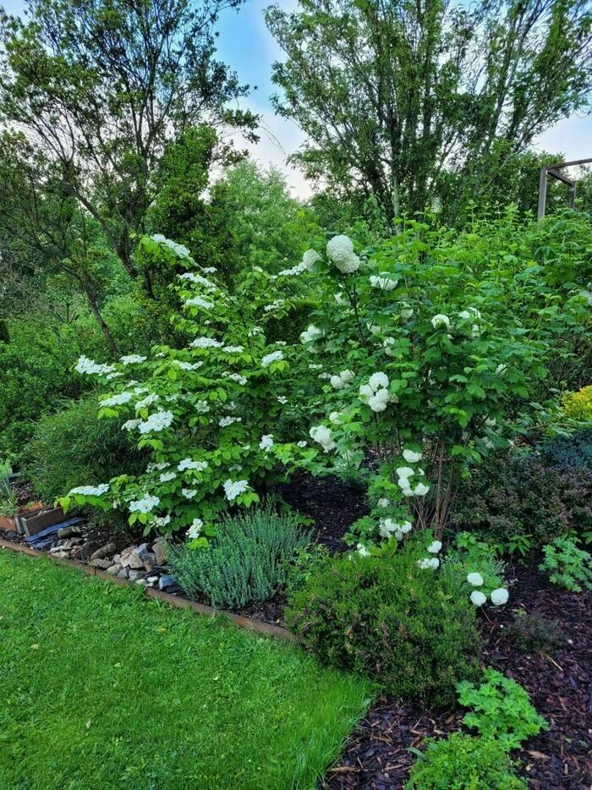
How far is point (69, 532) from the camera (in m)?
3.94
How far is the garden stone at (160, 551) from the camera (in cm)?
324.8
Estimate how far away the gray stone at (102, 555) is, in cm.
350.1
